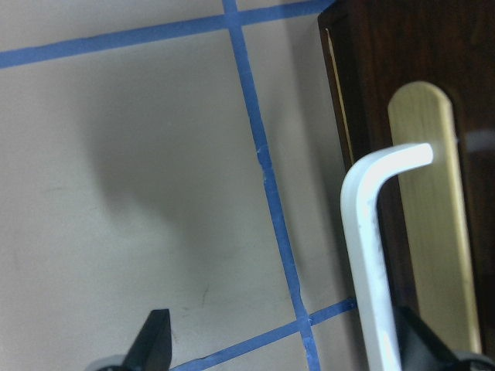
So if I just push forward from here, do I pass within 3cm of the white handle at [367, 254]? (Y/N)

N

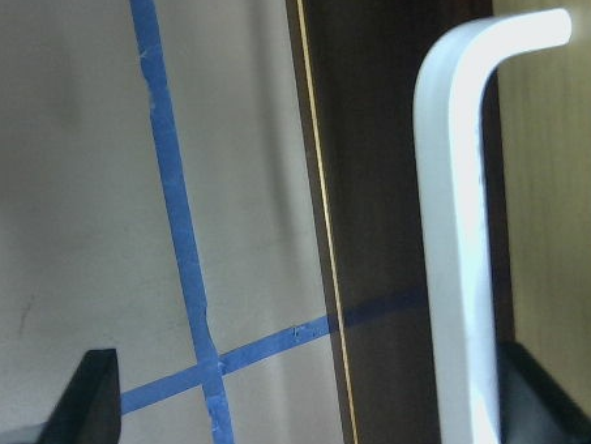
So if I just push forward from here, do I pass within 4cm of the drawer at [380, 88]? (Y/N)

N

